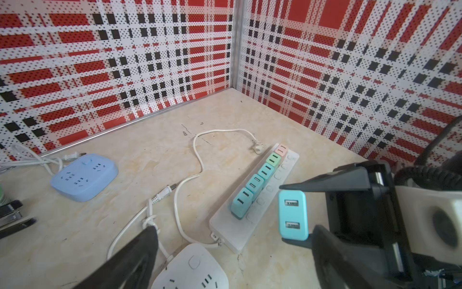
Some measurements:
Suppose someone stood far beyond both objects, looking straight back toward the camera. Which would be nearer to them, the teal charger plug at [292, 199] or the long white power strip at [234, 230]?
=> the long white power strip
If a ripple spread out evenly in all directions from the camera, which object would it pass second, the teal charger plug or the long white power strip?
=> the long white power strip
